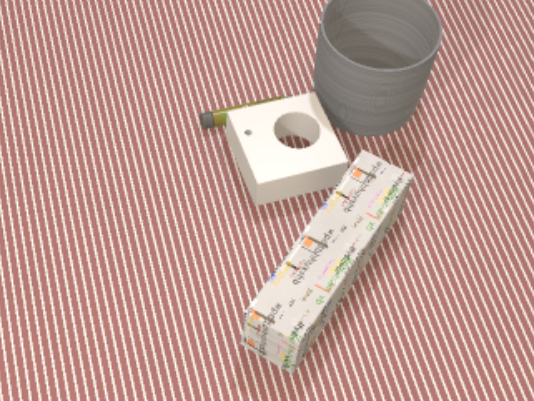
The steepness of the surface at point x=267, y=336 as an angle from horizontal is 90 degrees.
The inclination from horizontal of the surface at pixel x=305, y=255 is 0 degrees.
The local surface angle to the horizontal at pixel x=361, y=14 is 88 degrees.
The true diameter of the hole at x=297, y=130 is 4.7 centimeters.
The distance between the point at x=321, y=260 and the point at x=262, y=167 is 13.3 centimeters.
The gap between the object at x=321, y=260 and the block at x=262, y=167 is 0.9 centimeters.
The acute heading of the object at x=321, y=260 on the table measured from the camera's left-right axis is 59 degrees.
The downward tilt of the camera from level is 55 degrees.
